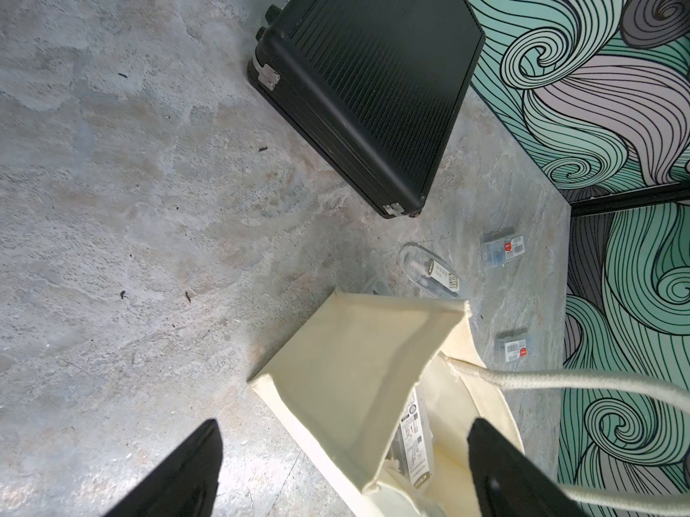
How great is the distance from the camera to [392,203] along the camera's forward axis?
0.325 metres

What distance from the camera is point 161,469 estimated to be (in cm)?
7.1

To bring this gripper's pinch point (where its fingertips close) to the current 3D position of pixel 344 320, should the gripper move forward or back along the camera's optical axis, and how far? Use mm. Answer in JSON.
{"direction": "forward", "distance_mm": 164}

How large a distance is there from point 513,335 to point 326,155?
1.616 feet

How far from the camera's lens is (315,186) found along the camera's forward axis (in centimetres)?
31.4

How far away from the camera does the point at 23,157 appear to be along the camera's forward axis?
0.616ft

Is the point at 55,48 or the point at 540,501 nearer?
the point at 540,501

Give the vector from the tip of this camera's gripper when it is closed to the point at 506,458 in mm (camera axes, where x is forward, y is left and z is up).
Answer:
(-21, -42, 4)

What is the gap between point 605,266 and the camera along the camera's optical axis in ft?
2.448

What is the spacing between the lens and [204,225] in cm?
24.7

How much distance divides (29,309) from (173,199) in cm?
11.0

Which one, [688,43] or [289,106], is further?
[688,43]

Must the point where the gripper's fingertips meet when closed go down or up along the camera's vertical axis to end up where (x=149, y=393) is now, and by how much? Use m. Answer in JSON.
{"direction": "down", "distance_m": 0.043}

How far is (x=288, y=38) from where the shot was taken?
0.235 meters

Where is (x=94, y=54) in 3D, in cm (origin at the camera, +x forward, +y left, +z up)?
(21.3, 18.2, 13.9)

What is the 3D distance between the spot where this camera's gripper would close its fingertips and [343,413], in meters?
0.092

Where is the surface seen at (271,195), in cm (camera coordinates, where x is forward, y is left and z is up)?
(28.4, 7.1, 5.7)

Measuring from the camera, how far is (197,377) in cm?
23.5

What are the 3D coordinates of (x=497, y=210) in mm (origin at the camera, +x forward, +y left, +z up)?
(552, -290, 84)

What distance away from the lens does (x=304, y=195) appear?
0.305 meters

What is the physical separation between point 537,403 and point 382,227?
536 millimetres

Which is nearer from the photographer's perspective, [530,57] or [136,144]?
[136,144]

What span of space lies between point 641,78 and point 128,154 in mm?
744

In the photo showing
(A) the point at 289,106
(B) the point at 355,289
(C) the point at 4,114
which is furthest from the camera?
(B) the point at 355,289

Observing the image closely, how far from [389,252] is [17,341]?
12.95 inches

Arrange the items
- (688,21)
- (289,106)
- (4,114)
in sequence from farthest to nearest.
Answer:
1. (688,21)
2. (289,106)
3. (4,114)

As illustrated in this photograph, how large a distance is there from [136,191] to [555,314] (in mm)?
825
